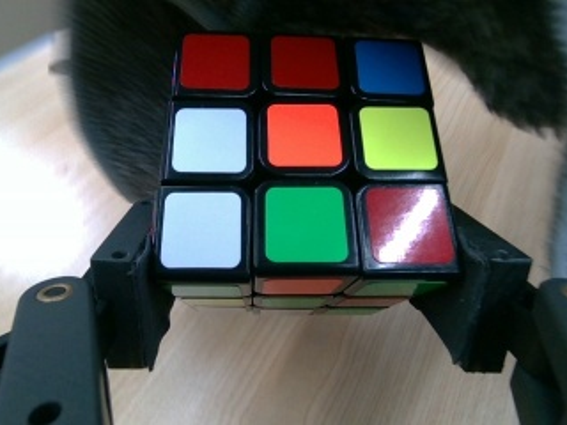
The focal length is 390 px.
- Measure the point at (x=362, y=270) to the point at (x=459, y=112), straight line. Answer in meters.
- About 0.235 m, straight-line.
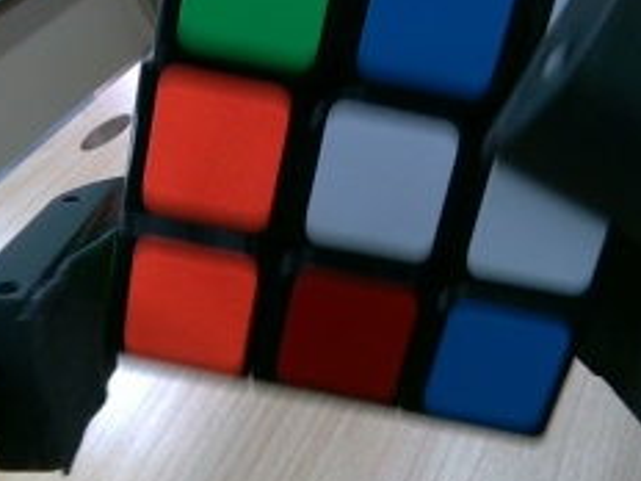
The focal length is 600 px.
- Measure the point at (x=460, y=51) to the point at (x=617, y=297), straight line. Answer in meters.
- About 0.038 m, straight-line.
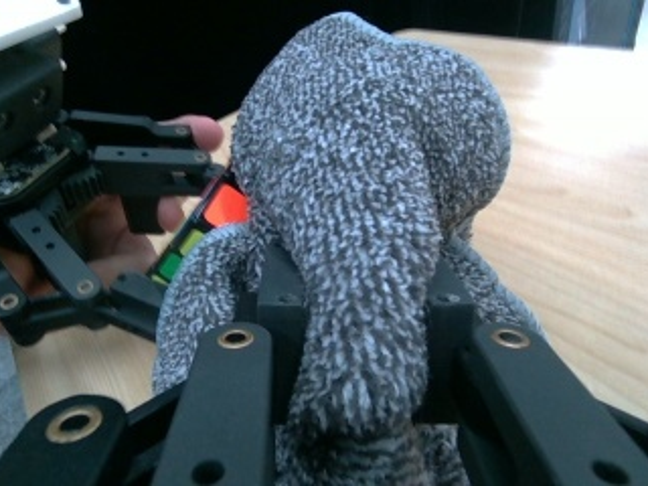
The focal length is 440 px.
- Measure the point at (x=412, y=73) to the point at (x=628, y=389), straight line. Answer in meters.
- About 0.186 m, straight-line.
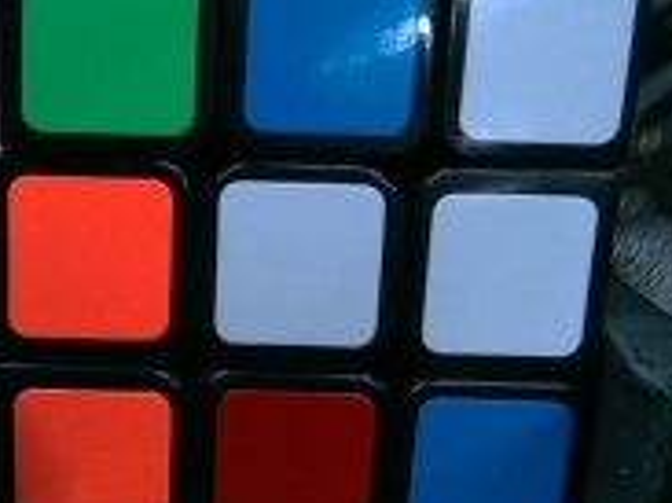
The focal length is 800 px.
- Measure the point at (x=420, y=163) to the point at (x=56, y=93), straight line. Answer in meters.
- About 0.036 m, straight-line.
